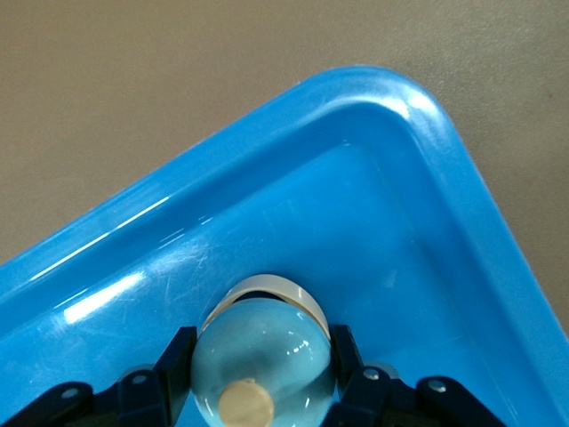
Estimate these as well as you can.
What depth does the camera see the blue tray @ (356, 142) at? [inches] 5.7 inches
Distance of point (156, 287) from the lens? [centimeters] 16.5 centimeters
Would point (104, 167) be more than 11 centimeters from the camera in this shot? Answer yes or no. yes
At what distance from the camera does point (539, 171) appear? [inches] 5.7 inches
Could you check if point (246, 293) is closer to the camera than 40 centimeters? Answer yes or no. yes
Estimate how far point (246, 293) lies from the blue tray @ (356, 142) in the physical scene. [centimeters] 8.0 centimeters
